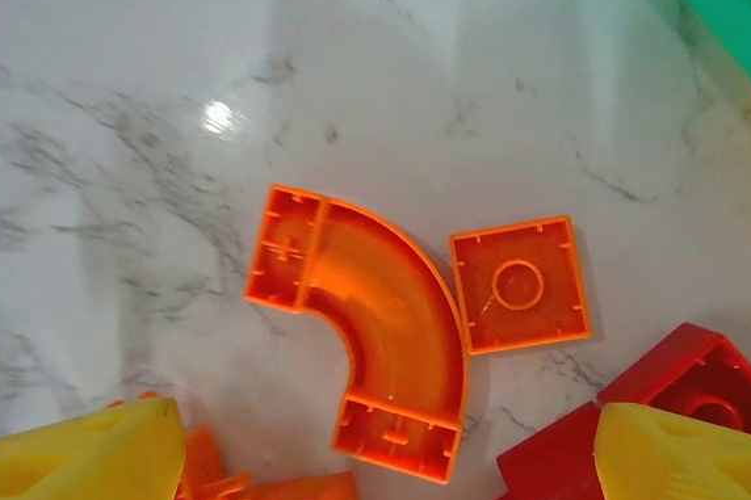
> In a mirrored copy of the camera image, which side of the orange square lego at pixel (516, 270) would the orange arch lego at pixel (330, 260) appear on: right or left?
right
> For the orange square lego at pixel (516, 270) to come early in a sideways sweep across the picture, which side should the sweep start on, left or right?
right
